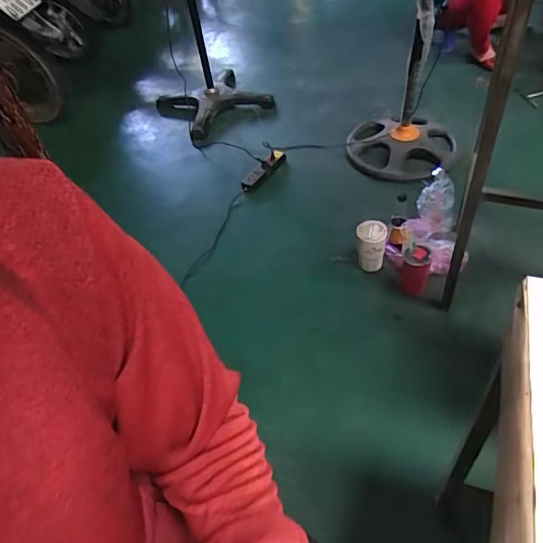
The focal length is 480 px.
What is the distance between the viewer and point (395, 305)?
1.522 metres

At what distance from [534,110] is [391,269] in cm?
150.4

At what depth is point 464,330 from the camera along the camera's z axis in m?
1.385

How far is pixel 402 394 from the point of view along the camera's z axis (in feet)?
4.333

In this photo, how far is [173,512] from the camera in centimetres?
39.6

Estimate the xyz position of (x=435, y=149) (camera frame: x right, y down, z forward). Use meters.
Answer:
(0.726, -0.540, 2.114)

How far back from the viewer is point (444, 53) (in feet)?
8.368

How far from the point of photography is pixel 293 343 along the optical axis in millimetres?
1510

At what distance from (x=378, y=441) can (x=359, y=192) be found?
3.266 feet

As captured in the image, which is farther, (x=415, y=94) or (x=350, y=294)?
(x=415, y=94)

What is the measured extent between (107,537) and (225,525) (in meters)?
0.101

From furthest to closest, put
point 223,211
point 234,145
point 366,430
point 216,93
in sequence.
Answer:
point 216,93 > point 234,145 > point 223,211 > point 366,430

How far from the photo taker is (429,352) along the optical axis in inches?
54.05

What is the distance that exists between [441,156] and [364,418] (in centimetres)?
130.9

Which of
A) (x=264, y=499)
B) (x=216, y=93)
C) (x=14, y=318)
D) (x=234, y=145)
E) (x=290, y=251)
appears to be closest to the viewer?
(x=14, y=318)

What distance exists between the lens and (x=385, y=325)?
4.835 ft

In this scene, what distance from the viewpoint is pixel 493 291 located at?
4.994ft

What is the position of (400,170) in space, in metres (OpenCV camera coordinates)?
(0.529, -0.413, 1.966)

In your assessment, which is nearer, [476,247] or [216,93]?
[476,247]

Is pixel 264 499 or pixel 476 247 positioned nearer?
pixel 264 499

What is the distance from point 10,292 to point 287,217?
1708 mm

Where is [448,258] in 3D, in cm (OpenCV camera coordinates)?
(57.2, -4.2, 155.3)

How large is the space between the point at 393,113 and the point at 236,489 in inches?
88.50
